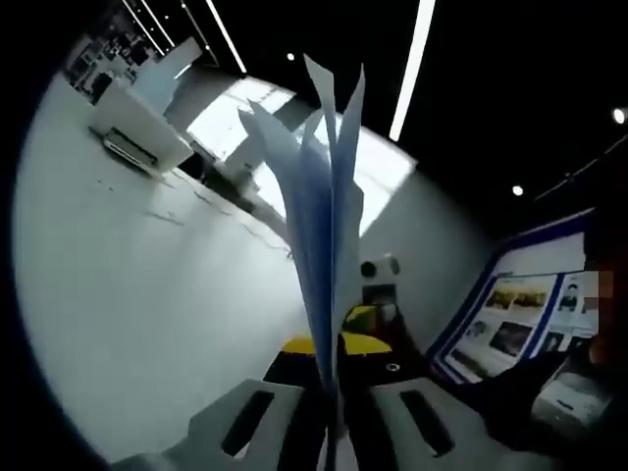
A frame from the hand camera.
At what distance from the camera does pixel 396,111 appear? The camera is 186.8 centimetres from pixel 396,111.
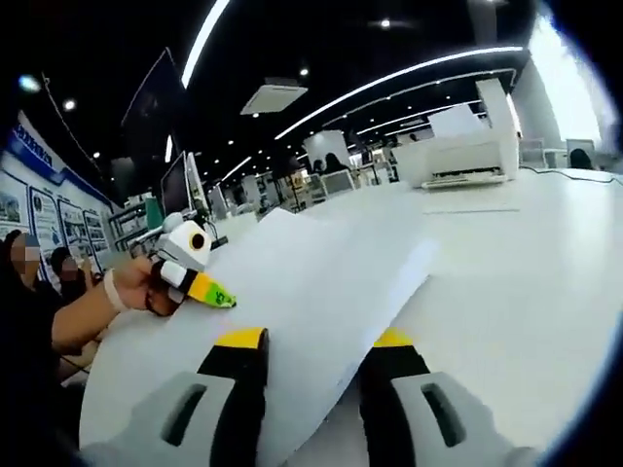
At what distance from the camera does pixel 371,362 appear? The camera is 7.2 centimetres from pixel 371,362.
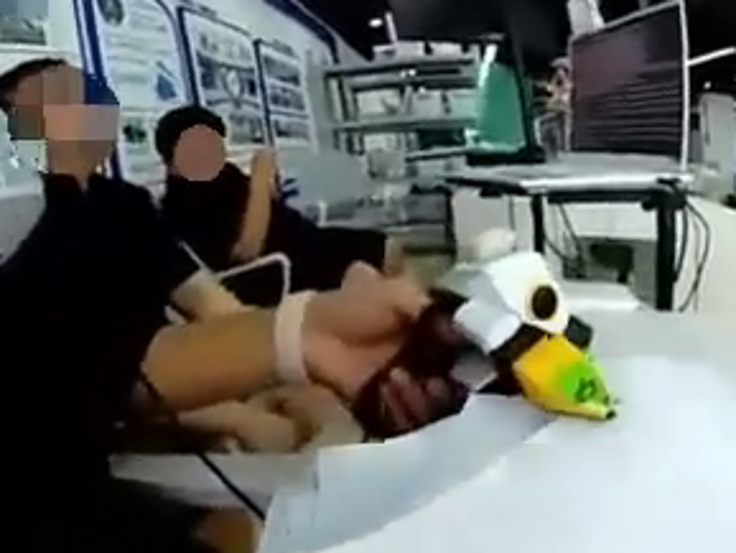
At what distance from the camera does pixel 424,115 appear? The camera is 476.7 centimetres from pixel 424,115.
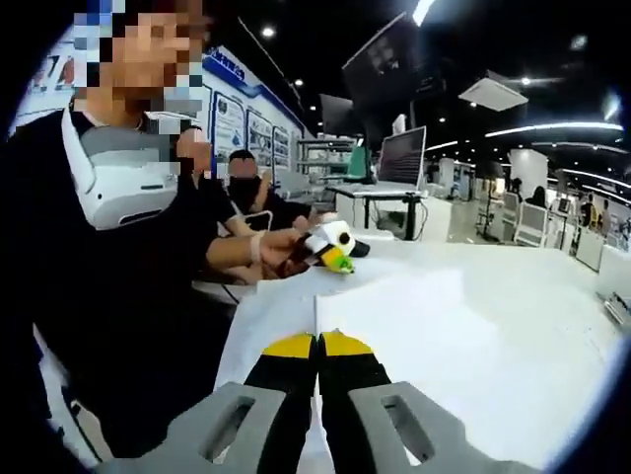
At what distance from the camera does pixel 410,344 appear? The camera is 20.5 centimetres from pixel 410,344.
